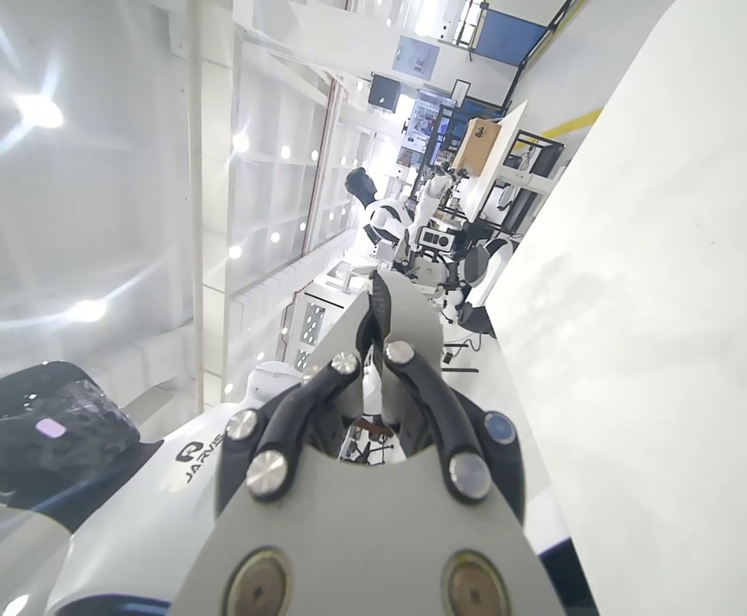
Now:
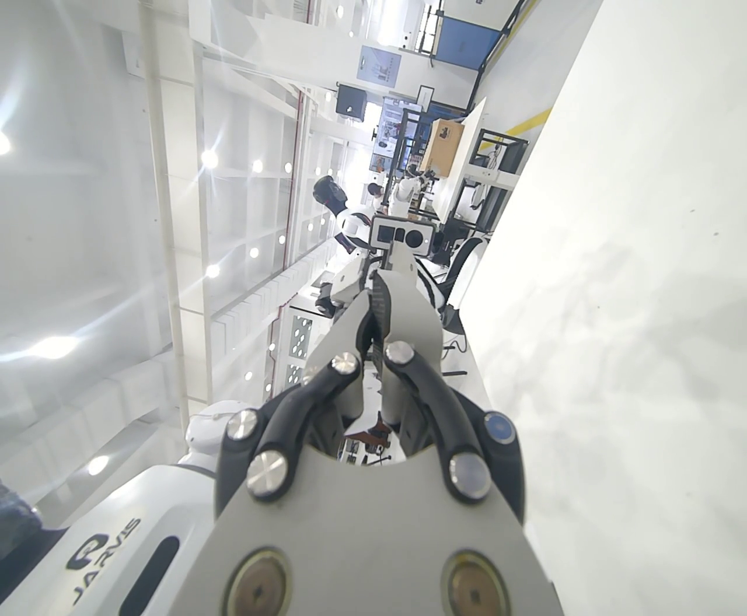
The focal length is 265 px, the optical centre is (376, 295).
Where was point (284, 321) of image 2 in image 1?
[298, 307]
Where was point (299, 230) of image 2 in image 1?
[320, 218]
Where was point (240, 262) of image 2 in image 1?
[261, 245]
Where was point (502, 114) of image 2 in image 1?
[540, 114]
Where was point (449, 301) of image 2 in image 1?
[468, 299]
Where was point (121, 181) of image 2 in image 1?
[158, 158]
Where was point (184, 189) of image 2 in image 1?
[215, 170]
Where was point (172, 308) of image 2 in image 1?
[196, 284]
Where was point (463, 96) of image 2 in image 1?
[500, 93]
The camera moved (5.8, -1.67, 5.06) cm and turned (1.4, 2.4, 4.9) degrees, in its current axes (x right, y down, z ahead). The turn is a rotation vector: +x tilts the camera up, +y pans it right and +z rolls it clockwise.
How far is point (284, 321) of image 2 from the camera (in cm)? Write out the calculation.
Same point in image 1: (298, 307)
Lens distortion: small
Corrected for the turn = (298, 307) rotated by (-1.4, -2.4, -4.9) degrees = (287, 321)
Disparity in x = 287 − 284 = 3 px, too small to triangulate
Depth by eye ≈ 544.8 cm
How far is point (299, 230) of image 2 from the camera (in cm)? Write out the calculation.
Same point in image 1: (320, 218)
Lens distortion: small
Corrected for the turn = (320, 218) rotated by (-1.4, -2.4, -4.9) degrees = (303, 230)
Disparity in x = 303 − 299 = 4 px, too small to triangulate
Depth by eye ≈ 543.2 cm
